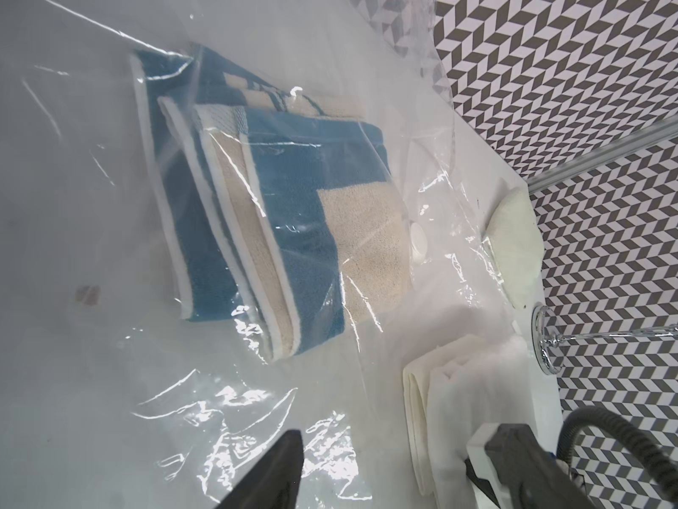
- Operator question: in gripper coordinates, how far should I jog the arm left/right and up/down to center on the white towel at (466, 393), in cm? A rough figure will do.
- Right by 9 centimeters / down by 17 centimeters
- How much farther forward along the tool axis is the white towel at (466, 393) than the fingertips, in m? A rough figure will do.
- 0.15 meters
